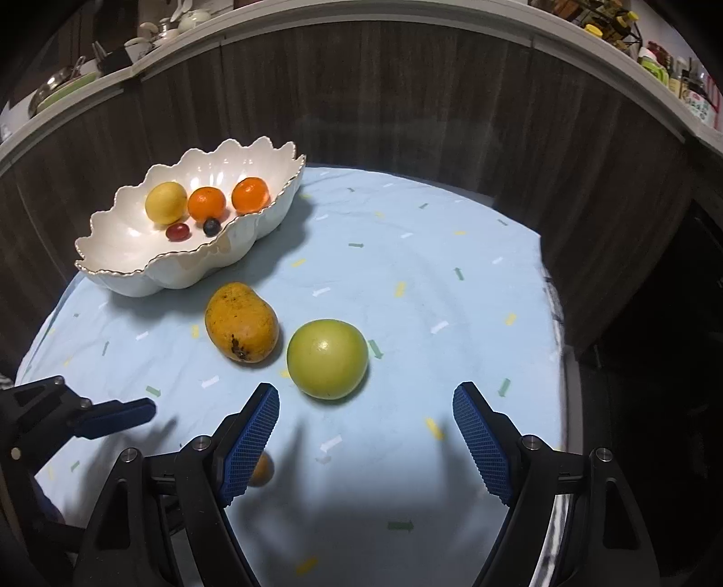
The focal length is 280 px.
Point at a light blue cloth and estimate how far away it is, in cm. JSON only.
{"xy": [443, 284], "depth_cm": 23.1}
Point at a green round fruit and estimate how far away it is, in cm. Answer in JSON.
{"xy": [327, 355], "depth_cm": 14.3}
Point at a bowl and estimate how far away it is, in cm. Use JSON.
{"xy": [149, 270], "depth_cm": 15.1}
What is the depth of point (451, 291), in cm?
22.5
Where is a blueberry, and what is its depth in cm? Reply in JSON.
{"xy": [212, 227], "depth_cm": 25.7}
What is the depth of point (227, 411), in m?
0.16
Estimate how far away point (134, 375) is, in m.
0.16
